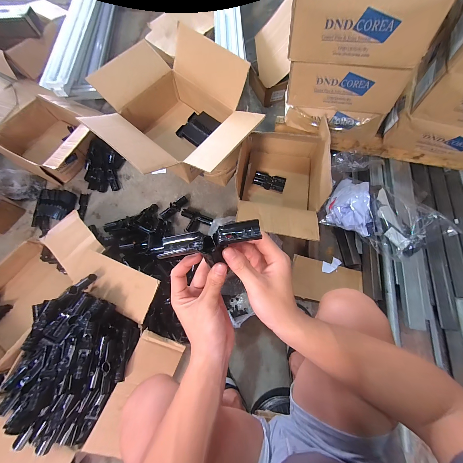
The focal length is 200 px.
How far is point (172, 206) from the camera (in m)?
0.819
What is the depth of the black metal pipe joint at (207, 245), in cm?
26.0
